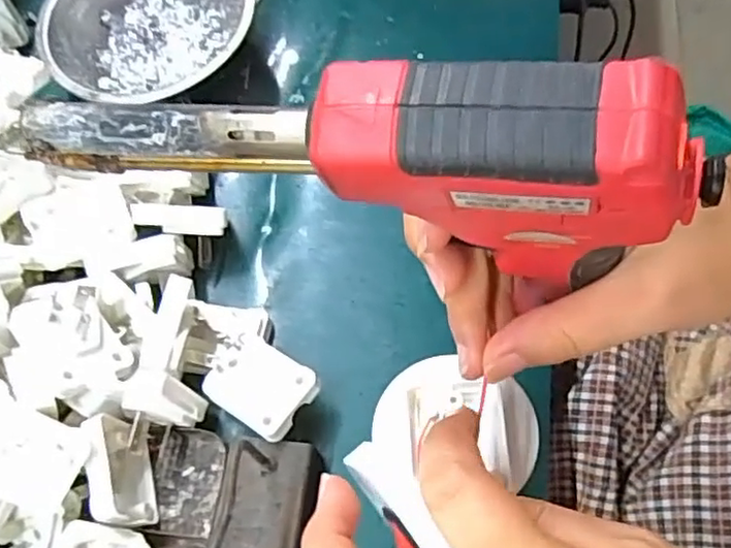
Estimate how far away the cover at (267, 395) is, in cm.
32.4
